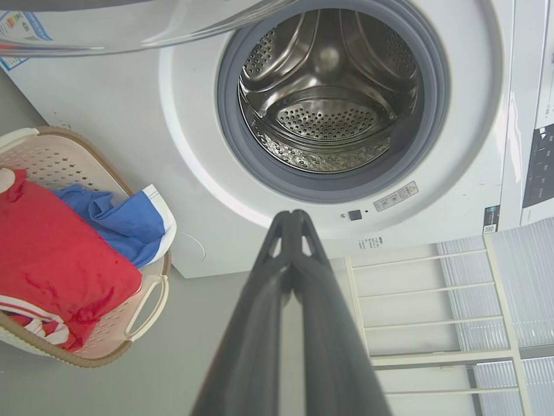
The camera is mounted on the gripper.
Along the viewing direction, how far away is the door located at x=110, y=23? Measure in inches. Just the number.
15.0

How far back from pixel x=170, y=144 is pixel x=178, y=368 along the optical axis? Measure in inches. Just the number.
8.7

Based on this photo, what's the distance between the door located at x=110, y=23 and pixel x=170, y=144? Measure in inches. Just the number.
7.2

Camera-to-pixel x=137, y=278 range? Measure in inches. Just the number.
18.8

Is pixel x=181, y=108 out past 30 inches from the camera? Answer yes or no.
no

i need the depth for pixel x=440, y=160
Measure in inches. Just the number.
17.2

